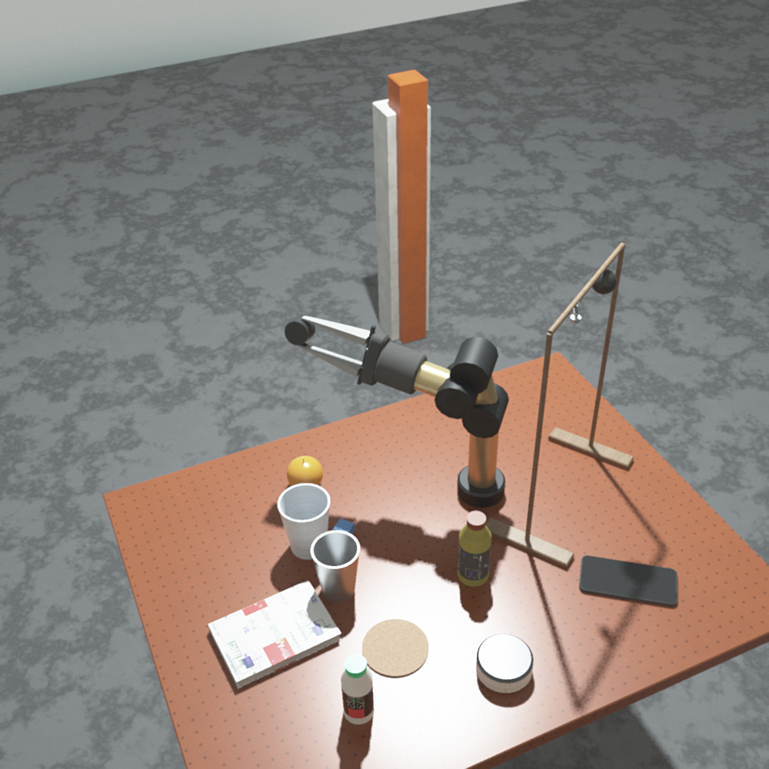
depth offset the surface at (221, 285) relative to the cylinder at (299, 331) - 2.04 metres.
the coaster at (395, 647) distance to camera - 1.47 metres.
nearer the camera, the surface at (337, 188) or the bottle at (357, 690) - The bottle at (357, 690).
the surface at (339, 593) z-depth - 1.53 metres.
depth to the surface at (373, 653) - 1.47 metres.
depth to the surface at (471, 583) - 1.56 metres.
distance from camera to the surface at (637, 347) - 3.29 metres.
